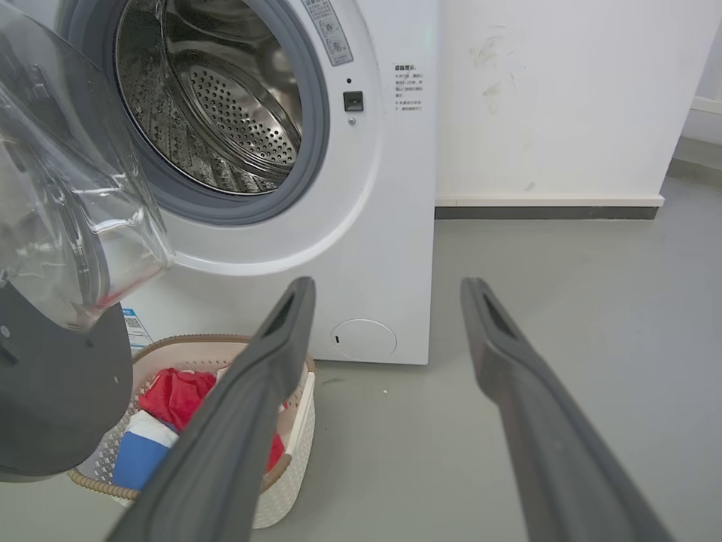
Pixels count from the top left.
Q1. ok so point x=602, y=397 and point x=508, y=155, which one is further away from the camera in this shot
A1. Point x=508, y=155 sits farther back.

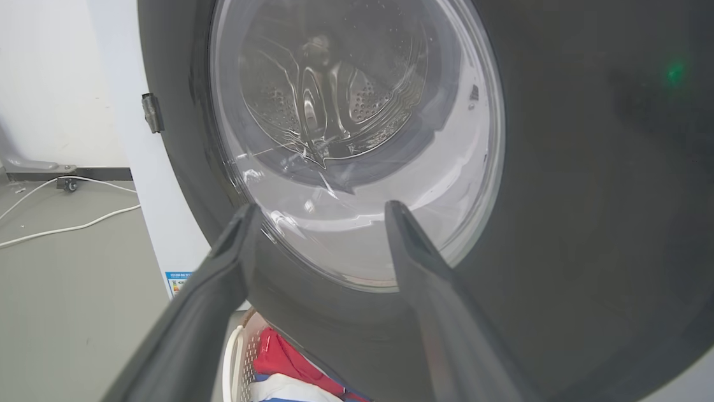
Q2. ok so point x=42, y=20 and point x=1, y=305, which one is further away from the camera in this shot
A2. Point x=42, y=20 sits farther back.

